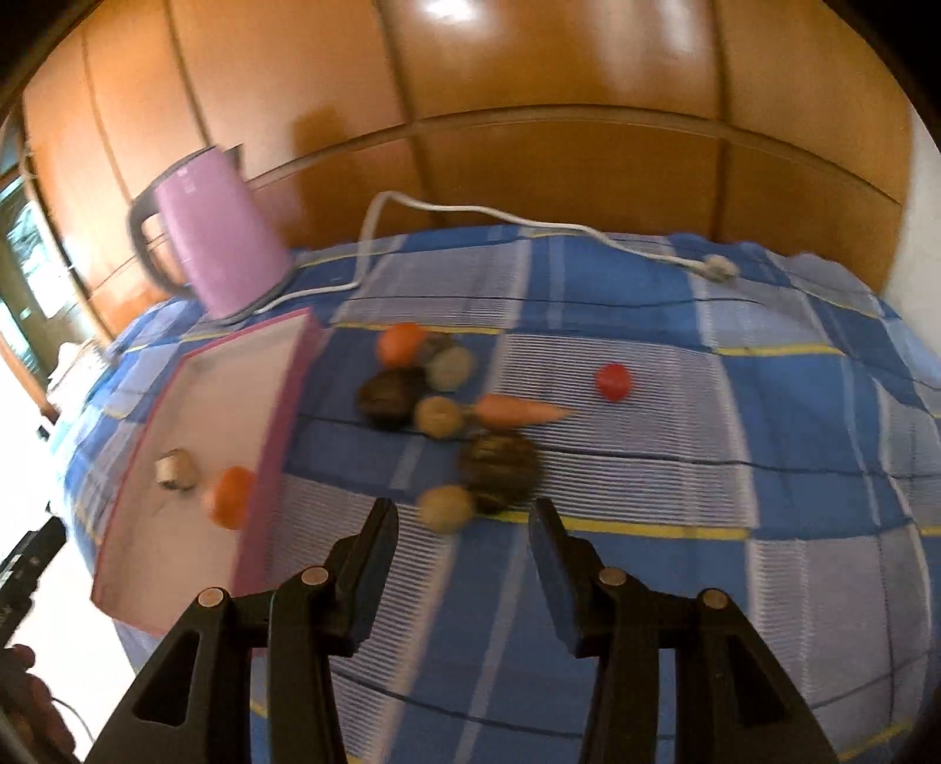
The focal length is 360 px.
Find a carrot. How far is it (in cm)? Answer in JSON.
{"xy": [518, 409], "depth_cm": 21.5}
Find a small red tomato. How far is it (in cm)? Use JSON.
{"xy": [613, 381], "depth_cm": 21.2}
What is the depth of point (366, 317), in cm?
33.3
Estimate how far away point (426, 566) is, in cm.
17.3
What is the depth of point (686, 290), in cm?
25.4
